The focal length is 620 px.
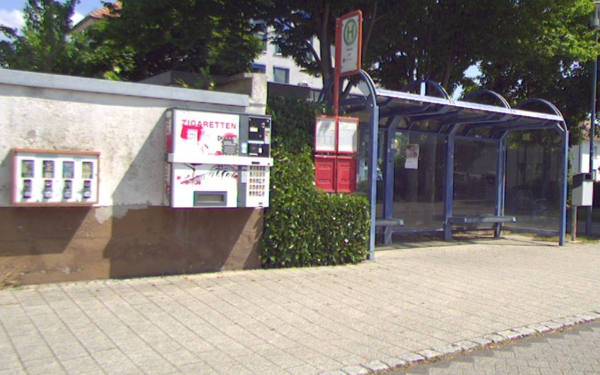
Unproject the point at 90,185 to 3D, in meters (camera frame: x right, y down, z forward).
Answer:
(-2.02, -0.02, 6.56)

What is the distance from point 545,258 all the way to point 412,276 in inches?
109

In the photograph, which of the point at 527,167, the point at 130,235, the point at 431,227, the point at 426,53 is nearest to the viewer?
the point at 130,235

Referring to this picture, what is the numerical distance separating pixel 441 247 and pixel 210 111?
4555 millimetres

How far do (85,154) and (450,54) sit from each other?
881cm

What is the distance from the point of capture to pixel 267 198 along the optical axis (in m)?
7.75

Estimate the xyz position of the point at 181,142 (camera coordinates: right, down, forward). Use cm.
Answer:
(-121, -45, 686)

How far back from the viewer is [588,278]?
739 cm

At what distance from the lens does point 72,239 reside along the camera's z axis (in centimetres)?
668

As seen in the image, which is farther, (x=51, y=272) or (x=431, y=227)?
(x=431, y=227)

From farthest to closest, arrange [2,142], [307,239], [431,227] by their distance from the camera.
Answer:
[431,227] → [307,239] → [2,142]

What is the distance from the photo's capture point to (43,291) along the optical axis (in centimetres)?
625

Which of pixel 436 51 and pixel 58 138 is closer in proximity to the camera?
pixel 58 138

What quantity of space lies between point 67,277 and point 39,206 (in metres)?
0.74

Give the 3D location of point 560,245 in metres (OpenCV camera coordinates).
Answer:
(4.59, 1.00, 10.46)

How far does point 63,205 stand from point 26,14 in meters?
3.50

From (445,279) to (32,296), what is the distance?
423 cm

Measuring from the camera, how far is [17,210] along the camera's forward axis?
21.1 feet

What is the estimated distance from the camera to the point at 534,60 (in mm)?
15029

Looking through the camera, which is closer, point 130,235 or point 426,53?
point 130,235

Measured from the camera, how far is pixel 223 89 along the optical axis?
823 centimetres

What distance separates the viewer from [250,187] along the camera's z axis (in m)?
7.25

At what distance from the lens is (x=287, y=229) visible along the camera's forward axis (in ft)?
25.3
